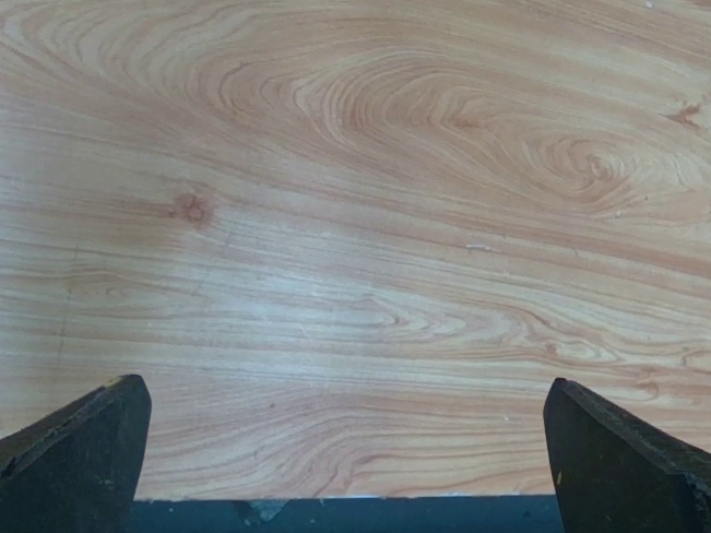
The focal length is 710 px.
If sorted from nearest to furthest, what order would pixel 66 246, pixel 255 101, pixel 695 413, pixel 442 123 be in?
pixel 66 246, pixel 255 101, pixel 442 123, pixel 695 413

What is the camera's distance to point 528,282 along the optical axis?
34.0cm

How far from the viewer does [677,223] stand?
377mm

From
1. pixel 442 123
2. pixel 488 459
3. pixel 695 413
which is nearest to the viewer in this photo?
pixel 442 123

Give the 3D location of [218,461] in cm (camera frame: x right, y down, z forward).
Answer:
(-5.6, 7.9, 28.4)

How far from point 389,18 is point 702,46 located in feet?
0.598

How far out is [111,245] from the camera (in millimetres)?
263

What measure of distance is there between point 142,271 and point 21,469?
18.1 cm

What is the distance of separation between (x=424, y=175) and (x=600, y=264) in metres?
0.109

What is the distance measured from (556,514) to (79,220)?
27.5 centimetres

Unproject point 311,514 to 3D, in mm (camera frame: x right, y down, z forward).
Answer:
(-20, 113, 317)

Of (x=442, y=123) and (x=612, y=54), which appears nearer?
(x=442, y=123)

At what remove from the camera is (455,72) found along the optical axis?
0.318m

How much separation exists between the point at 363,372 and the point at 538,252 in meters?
0.105

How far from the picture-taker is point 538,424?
348mm

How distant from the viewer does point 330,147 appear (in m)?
0.296

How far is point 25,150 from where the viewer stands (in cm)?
25.0

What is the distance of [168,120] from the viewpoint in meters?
0.269

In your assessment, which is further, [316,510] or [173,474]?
[316,510]

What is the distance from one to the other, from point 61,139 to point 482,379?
0.680ft

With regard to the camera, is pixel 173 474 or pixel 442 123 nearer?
pixel 173 474

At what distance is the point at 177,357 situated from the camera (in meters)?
0.275

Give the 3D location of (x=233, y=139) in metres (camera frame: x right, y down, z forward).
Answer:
(-0.048, -0.049, 0.279)
